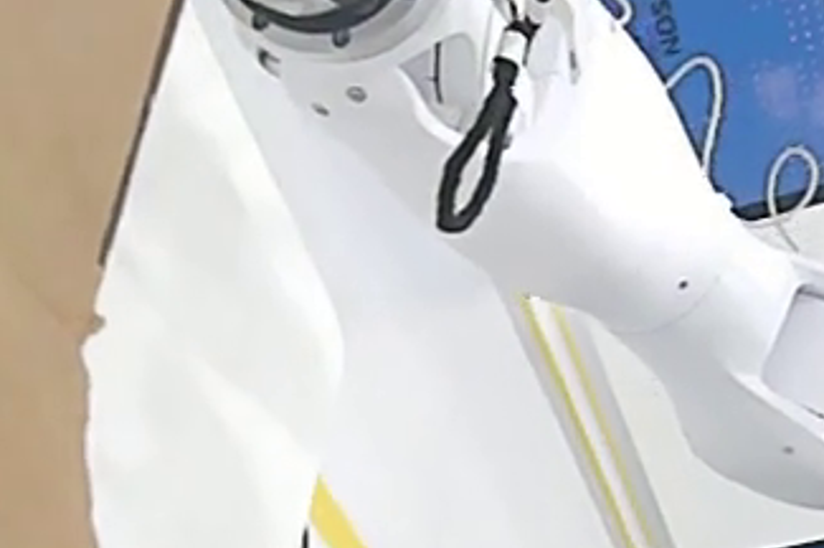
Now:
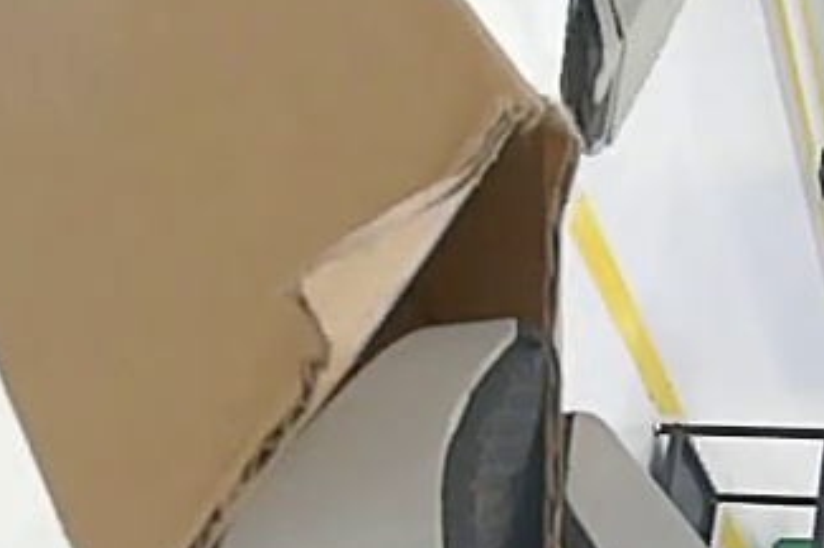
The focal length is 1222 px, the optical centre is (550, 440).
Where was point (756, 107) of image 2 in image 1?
[573, 520]
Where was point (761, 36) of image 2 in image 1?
[564, 450]
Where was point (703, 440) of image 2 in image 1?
out of view
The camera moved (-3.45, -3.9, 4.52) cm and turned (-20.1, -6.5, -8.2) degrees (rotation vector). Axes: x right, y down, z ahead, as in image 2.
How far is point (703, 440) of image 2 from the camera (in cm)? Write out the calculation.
Match in image 1: out of view, so can't triangulate
Depth ≈ 289.4 cm
